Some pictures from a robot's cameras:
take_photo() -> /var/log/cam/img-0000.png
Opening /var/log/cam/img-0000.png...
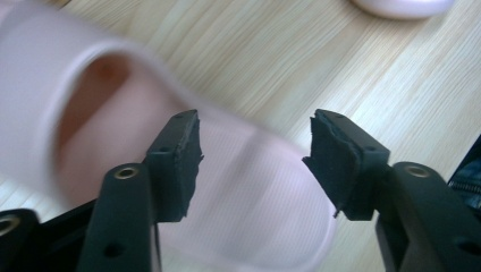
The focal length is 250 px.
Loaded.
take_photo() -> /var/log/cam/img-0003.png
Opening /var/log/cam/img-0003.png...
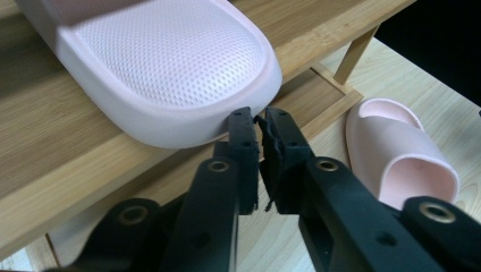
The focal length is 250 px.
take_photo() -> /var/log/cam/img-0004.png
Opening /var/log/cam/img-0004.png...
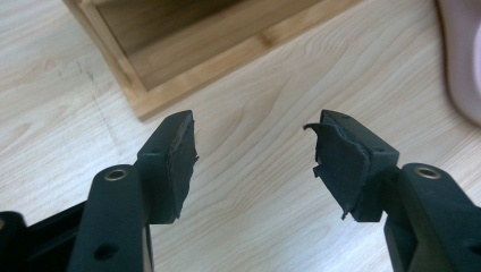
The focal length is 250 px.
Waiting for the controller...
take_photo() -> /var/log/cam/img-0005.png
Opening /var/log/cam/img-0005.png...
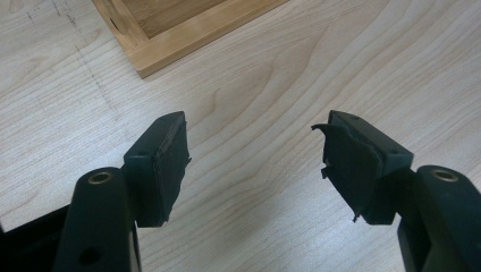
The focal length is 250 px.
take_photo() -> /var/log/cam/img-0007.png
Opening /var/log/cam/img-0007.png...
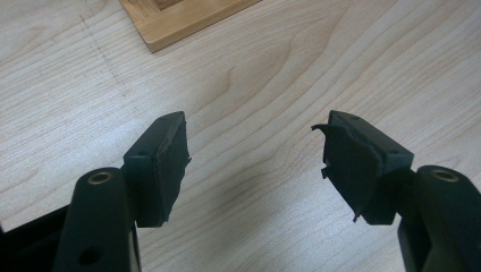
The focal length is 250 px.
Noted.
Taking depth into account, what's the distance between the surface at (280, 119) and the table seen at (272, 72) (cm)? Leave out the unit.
3.5
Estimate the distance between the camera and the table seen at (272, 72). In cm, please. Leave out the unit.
17.3
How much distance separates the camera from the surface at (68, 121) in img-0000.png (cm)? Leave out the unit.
16.8
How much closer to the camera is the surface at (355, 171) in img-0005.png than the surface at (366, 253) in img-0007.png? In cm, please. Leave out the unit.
5.8
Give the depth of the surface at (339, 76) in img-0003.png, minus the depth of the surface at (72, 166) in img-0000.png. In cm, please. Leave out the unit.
22.4
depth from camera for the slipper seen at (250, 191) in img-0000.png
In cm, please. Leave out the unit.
16.8
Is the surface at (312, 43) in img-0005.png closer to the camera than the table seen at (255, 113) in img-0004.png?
Yes
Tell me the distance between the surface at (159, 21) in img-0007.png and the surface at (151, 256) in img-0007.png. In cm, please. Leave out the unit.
14.9
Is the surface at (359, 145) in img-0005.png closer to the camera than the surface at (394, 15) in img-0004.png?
Yes
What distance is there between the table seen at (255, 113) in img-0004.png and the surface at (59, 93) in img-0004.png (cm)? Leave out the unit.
19.9
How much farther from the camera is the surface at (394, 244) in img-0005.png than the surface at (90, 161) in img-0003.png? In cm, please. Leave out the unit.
3.8
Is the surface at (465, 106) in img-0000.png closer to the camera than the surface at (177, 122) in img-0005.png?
No
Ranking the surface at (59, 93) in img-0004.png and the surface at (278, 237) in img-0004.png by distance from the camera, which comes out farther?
surface at (59, 93) in img-0004.png
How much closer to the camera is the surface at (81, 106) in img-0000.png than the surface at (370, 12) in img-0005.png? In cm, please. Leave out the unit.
4.0
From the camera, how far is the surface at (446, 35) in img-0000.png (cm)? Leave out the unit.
19.4
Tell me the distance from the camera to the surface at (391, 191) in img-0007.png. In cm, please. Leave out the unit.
7.8
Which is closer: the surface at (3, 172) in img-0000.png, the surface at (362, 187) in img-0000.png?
surface at (362, 187) in img-0000.png
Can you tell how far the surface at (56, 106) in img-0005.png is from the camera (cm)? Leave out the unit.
17.3
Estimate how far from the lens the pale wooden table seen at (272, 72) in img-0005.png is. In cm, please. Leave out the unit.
18.8
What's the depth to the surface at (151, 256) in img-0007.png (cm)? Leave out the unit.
13.6
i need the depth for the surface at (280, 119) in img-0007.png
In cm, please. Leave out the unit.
16.4
